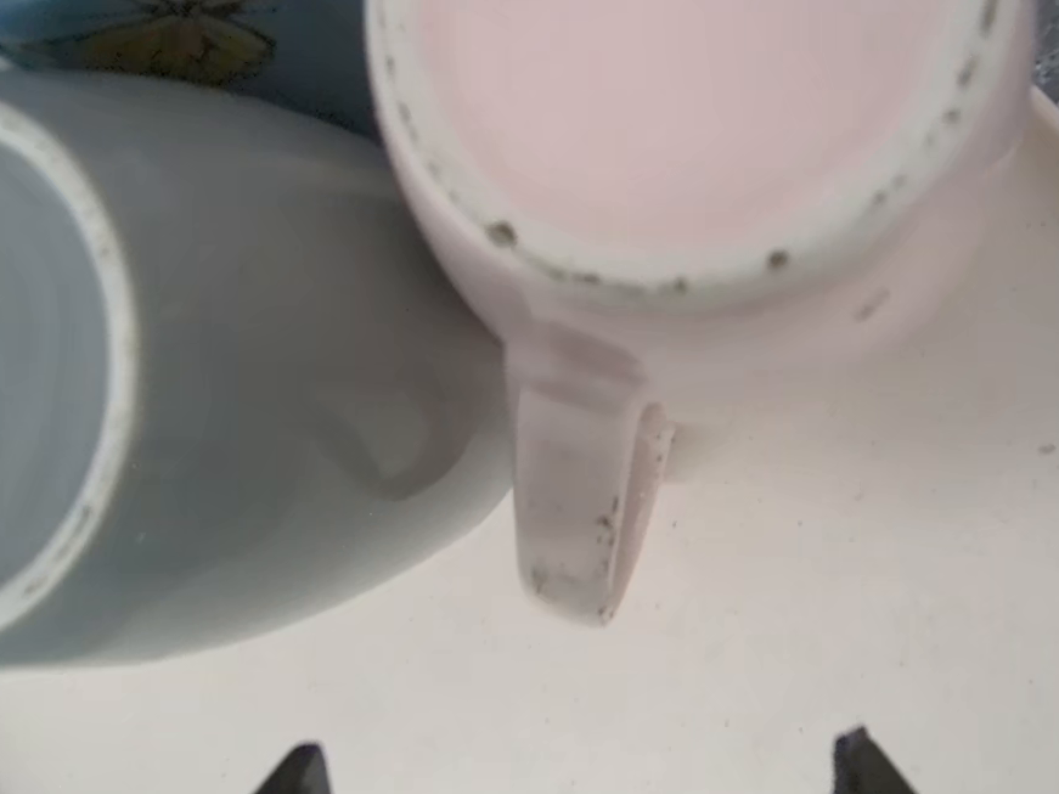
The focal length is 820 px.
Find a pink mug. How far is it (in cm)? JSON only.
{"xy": [699, 0], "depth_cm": 6.7}
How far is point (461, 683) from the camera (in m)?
0.17
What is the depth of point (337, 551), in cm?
10.8
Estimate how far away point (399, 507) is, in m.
0.12
